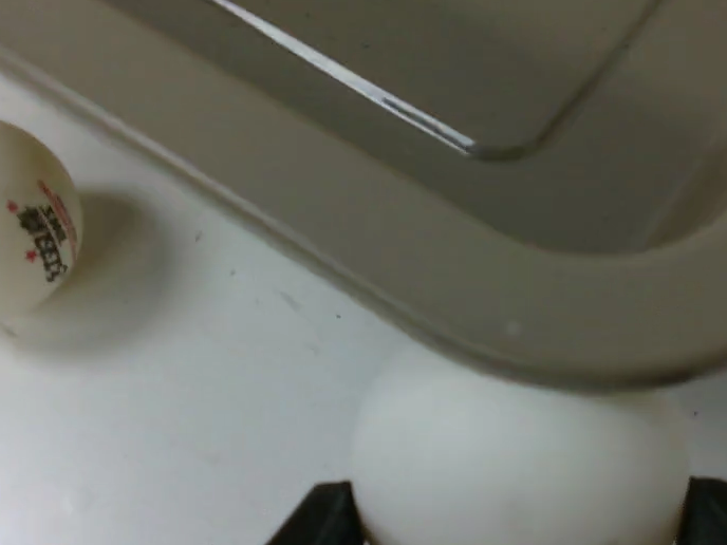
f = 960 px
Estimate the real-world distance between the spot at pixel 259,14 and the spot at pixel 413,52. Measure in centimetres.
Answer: It's about 3.8 centimetres.
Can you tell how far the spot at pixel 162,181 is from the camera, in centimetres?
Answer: That's 22.1 centimetres.
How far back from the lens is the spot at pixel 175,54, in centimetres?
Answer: 11.7 centimetres.
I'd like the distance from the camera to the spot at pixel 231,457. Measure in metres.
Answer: Looks like 0.194 metres.
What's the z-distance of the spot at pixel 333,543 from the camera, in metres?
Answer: Somewhere near 0.100 metres.
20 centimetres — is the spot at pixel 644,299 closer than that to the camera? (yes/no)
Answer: Yes
